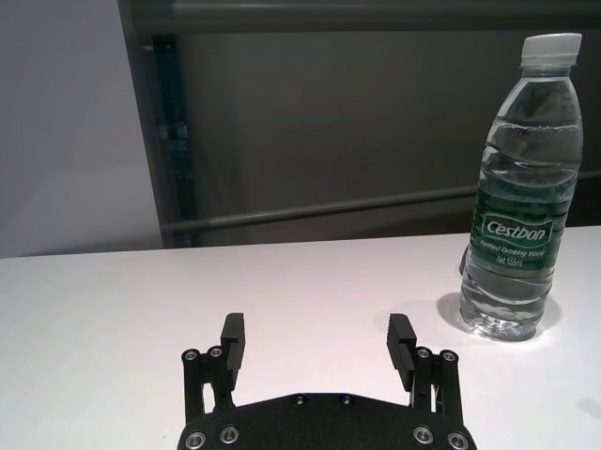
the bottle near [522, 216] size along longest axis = 21.1 cm
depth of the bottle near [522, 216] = 24.2 cm
